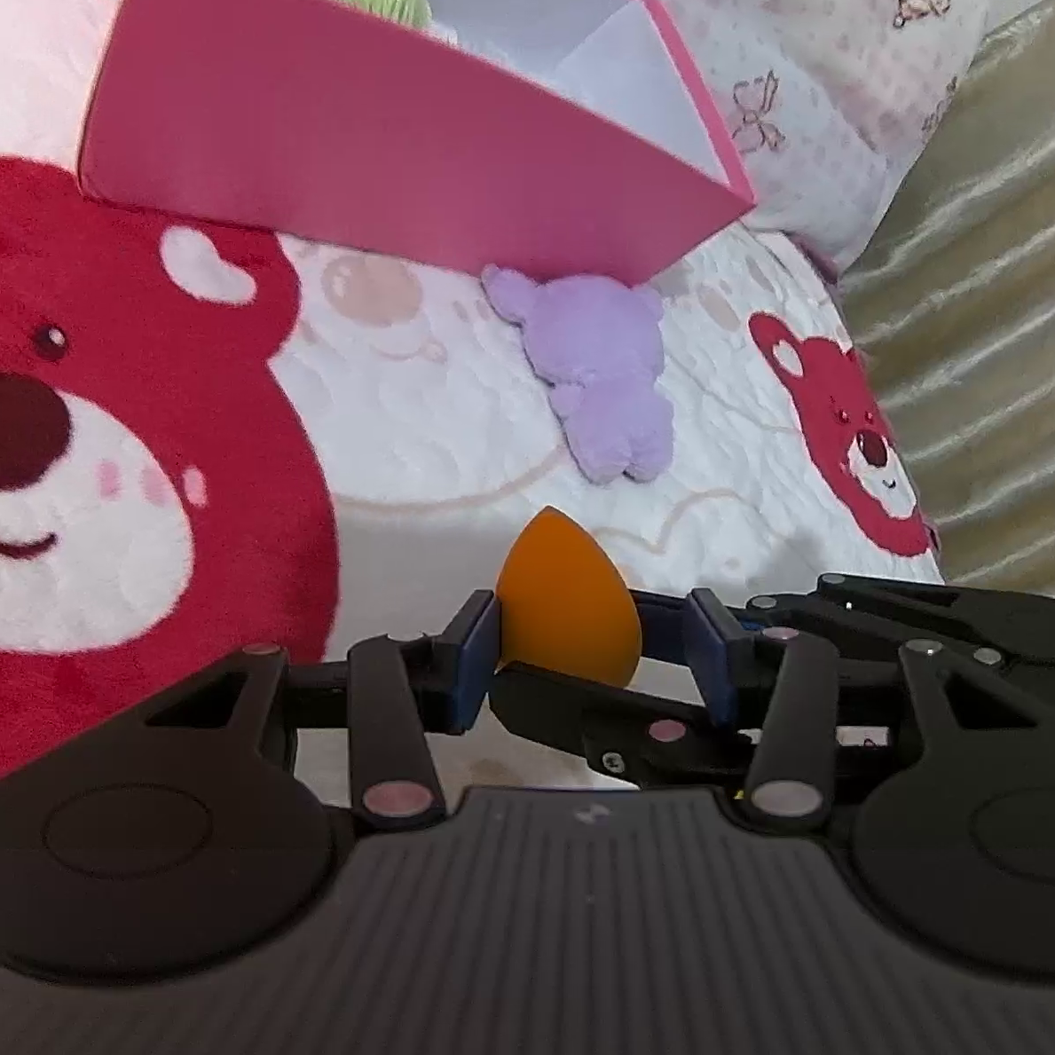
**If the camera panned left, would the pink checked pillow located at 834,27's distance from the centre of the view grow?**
Yes.

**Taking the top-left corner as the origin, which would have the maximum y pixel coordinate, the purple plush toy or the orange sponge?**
The orange sponge.

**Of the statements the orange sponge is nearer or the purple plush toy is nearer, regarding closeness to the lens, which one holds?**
The orange sponge is nearer.

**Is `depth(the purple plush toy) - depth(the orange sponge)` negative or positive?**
Positive.

